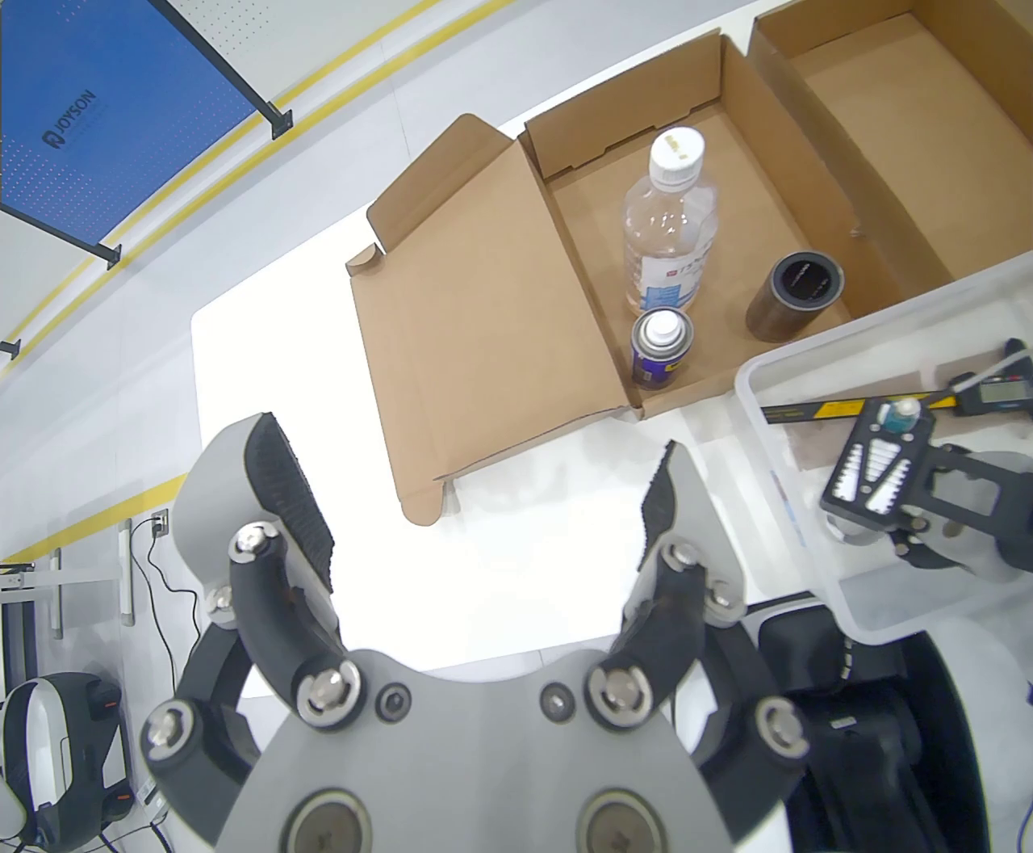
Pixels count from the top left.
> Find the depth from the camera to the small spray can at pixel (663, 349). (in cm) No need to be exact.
Approximately 28 cm
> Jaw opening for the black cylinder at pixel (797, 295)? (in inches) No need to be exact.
Approximately 2 in
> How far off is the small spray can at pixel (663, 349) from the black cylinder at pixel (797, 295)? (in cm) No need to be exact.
Approximately 14 cm
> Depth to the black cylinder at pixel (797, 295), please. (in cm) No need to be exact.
Approximately 30 cm
